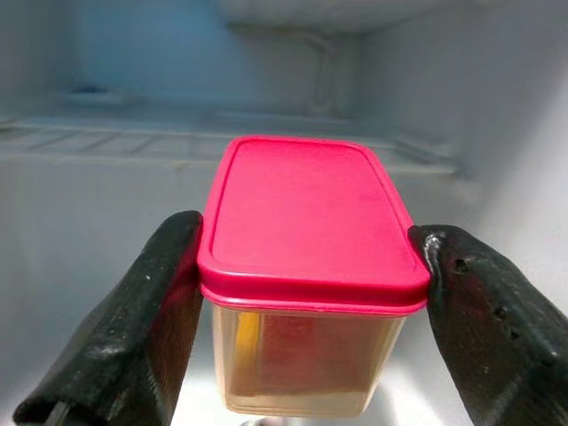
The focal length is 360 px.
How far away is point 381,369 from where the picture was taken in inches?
4.13

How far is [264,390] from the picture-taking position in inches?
4.36

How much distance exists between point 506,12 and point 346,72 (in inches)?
8.89

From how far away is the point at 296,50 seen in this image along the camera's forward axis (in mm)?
404

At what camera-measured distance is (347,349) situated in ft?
0.309

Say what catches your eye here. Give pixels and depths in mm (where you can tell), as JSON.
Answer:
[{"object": "pink-lidded container", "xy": [311, 267], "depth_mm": 82}, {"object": "wire shelf", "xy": [107, 143]}]

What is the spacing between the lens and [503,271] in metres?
0.070

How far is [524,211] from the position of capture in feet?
0.627

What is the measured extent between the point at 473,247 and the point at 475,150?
179 millimetres

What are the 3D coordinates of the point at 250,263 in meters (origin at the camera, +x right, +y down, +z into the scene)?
(-0.008, 0.012, 0.081)

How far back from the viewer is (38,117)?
28.3 centimetres

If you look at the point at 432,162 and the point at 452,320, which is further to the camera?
the point at 432,162

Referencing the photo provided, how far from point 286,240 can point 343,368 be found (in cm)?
4.2

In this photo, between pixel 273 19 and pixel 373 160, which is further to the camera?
pixel 273 19

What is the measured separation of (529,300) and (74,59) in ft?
1.412

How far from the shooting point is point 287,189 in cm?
11.4

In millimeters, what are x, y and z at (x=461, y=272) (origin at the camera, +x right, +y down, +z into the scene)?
(37, 13, 76)

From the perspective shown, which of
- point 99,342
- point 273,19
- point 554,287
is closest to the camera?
point 99,342
